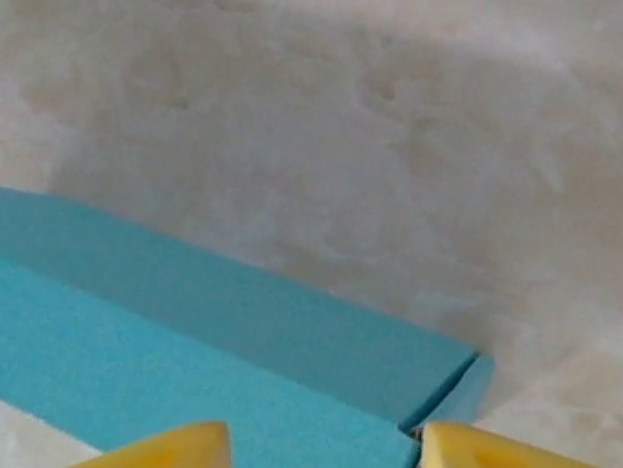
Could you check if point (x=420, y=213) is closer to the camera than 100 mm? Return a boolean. false
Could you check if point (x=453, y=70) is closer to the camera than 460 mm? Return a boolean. true
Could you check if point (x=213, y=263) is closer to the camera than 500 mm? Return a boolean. true
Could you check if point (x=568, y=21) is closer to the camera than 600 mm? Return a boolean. true
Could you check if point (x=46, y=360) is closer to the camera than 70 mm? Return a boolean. false
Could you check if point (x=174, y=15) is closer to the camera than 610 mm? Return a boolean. true
